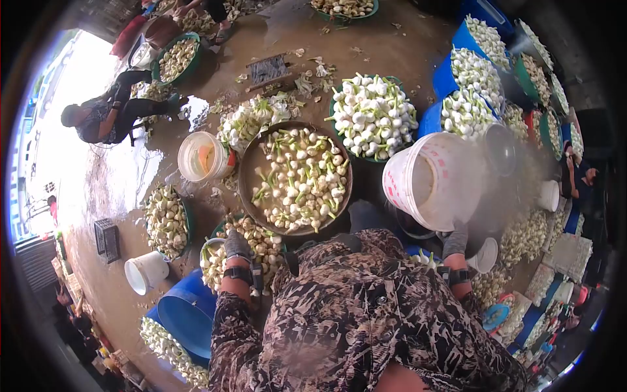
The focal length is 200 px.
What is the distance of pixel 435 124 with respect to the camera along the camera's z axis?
80.6 cm

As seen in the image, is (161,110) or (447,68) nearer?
(447,68)

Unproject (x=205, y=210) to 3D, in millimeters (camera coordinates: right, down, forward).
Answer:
(-793, 78, 1304)

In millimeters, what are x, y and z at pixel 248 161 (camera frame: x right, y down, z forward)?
(-384, -221, 1111)

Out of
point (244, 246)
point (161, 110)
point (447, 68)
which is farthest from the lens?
point (161, 110)

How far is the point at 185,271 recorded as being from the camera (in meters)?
1.407

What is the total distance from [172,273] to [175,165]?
39.35 inches

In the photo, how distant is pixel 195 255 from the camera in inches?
53.26

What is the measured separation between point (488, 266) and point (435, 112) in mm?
1277

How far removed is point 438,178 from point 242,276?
2.334 feet

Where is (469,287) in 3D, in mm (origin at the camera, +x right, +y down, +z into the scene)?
(366, 206, 335)

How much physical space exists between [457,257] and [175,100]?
6.350 feet

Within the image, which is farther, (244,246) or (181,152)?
(181,152)

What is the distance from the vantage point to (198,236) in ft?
4.351

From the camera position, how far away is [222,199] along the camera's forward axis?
4.373 ft

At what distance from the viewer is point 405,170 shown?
442mm

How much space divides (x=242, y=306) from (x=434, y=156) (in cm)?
72.5

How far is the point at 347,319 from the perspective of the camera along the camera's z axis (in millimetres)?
190

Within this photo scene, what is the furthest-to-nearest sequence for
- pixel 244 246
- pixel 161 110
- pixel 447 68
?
pixel 161 110 → pixel 447 68 → pixel 244 246

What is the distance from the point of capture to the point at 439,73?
1079 mm

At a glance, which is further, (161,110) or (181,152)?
(161,110)

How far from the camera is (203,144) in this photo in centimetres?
118.1

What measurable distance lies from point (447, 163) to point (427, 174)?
0.375 ft
